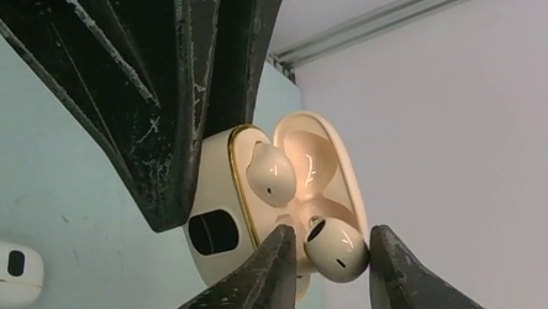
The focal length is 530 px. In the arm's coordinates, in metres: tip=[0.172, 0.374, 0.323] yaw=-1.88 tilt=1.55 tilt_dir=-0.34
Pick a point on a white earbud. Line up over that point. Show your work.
White earbud: pixel (272, 171)
Where the gripper would land: (330, 235)
Offset right in the picture ≈ -0.019 m
Offset up in the picture ≈ 0.013 m
Picture right, in the arm's axes = (cos(yaw), sin(yaw)) = (cos(-1.88), sin(-1.88)) = (-0.304, -0.953)
Picture up, in the arm's axes = (-sin(yaw), cos(yaw)) = (0.953, -0.304)
Move = offset right × picture right + offset up × picture up = -0.019 × (-0.304, -0.953) + 0.013 × (0.953, -0.304) = (0.018, 0.014) m
New position = tip + move = (0.172, 0.374) + (0.018, 0.014) = (0.190, 0.388) m
Length of the move = √(0.018² + 0.014²) = 0.023 m
Lined up before the move (within 0.02 m)? 0.023 ≥ 0.02, so no
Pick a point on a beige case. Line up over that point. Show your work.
Beige case: pixel (307, 140)
Where the gripper would land: (330, 235)
Offset right in the picture ≈ -0.009 m
Offset up in the picture ≈ 0.030 m
Picture right, in the arm's axes = (cos(yaw), sin(yaw)) = (cos(-1.88), sin(-1.88)) = (-0.304, -0.953)
Picture up, in the arm's axes = (-sin(yaw), cos(yaw)) = (0.953, -0.304)
Move = offset right × picture right + offset up × picture up = -0.009 × (-0.304, -0.953) + 0.030 × (0.953, -0.304) = (0.031, -0.001) m
New position = tip + move = (0.172, 0.374) + (0.031, -0.001) = (0.203, 0.373) m
Length of the move = √(0.031² + (-0.001)²) = 0.031 m
Lined up before the move (within 0.02 m)? 0.031 ≥ 0.02, so no
